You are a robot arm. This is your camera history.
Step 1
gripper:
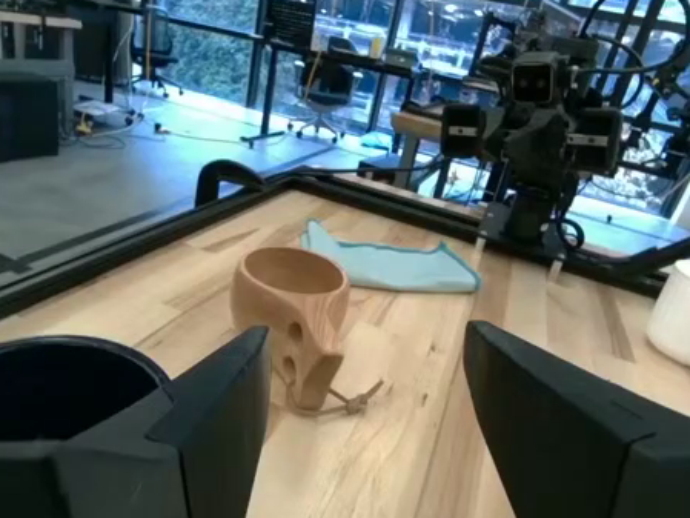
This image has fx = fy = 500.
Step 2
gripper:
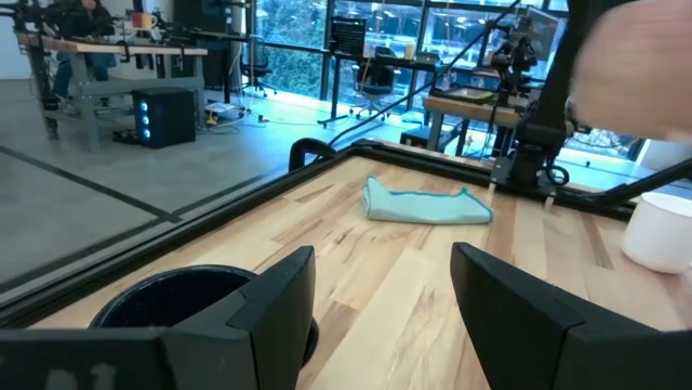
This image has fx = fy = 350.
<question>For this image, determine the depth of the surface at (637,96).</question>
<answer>20.6 centimeters</answer>
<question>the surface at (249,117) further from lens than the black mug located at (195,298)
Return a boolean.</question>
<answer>true</answer>
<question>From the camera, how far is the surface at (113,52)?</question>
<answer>257.2 centimeters</answer>
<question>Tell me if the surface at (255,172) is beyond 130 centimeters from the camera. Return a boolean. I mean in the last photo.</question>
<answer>true</answer>
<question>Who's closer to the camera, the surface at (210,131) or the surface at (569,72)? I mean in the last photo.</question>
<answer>the surface at (569,72)</answer>
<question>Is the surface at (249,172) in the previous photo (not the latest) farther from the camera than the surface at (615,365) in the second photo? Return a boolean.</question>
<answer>true</answer>
